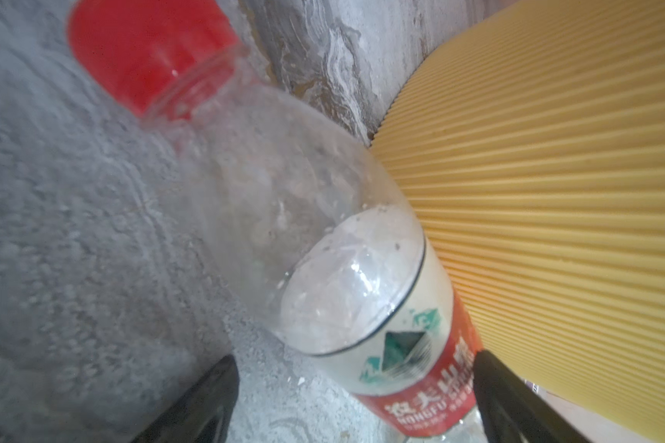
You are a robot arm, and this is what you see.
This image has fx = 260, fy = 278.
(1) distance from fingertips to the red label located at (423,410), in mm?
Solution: 26
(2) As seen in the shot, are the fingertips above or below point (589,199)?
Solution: below
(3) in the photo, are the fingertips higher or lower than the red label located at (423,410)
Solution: higher
